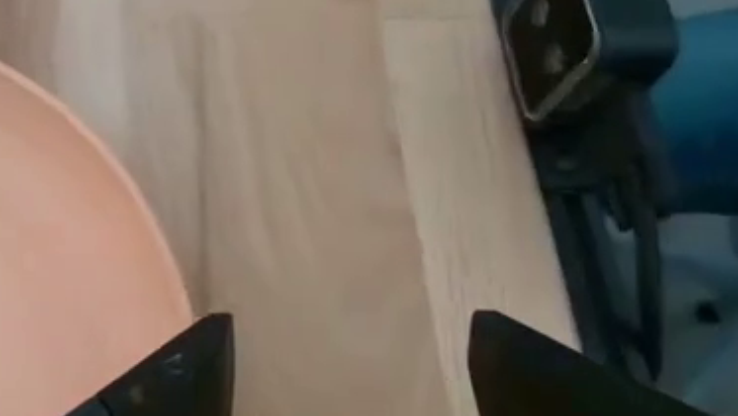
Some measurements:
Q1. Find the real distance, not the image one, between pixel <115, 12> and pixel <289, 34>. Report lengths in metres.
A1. 0.062

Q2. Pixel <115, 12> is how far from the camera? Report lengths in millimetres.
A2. 218

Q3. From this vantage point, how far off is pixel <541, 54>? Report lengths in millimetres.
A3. 208

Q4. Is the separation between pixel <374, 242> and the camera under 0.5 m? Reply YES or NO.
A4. YES.

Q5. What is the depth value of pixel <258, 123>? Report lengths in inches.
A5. 8.3

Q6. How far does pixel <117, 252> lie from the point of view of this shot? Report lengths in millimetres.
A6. 185

